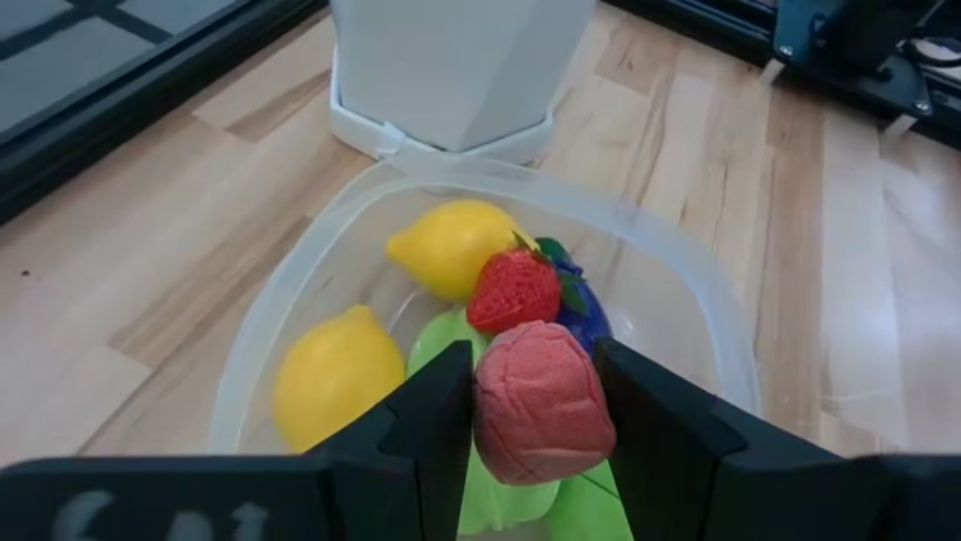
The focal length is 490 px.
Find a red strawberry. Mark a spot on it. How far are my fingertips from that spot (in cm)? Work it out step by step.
Where the fingertips would meet: at (530, 361), depth ≈ 11.0 cm
Red strawberry: at (515, 299), depth ≈ 16.0 cm
Ahead = object depth - fingertip depth = 16.0 - 11.0 = 5.0 cm
Right of the fingertips ≈ 0.0 cm
Down from the fingertips ≈ -1.1 cm
Distance = sqrt(ahead^2 + right^2 + down^2) = sqrt(5.0^2 + 0.0^2 + (-1.1)^2) = 5.1 cm
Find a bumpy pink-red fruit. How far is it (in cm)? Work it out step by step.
Location: (545, 436)
Edges: (512, 329), (558, 478)
Span in the image = sqrt((558 - 512)^2 + (478 - 329)^2) = 156 px
True span ≈ 2.9 cm
Distance = focal length * true span / span in the image = 490 * 2.9 / 156 = 9.1 cm
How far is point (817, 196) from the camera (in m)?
0.321
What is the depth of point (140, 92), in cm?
23.8
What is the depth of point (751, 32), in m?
0.399
